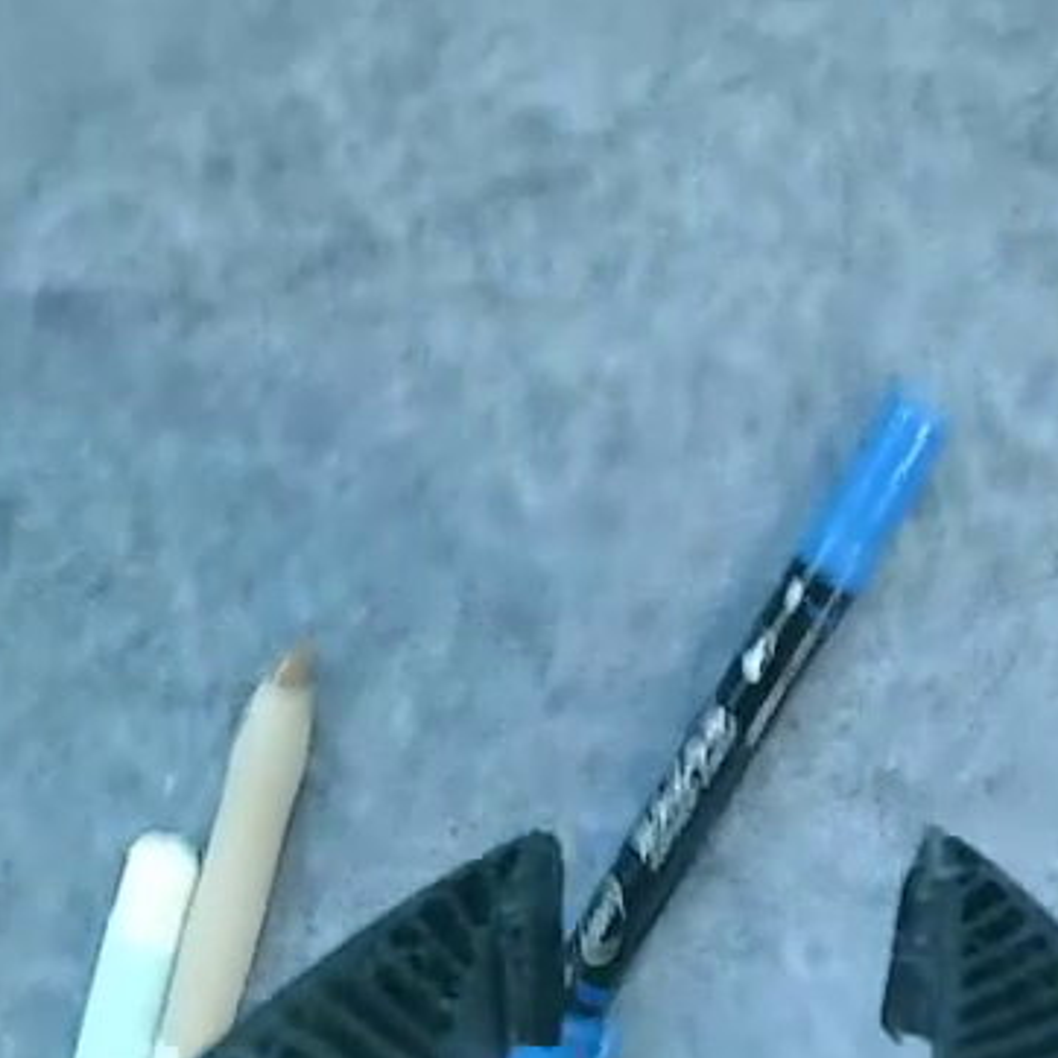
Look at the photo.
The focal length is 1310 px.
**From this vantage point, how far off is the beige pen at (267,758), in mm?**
193 mm.

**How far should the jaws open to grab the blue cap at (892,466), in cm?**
1.0 cm.

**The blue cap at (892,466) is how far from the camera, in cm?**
17.2 cm.

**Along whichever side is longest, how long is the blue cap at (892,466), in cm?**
2.6 cm.

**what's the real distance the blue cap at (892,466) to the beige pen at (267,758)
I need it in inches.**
3.9 in.

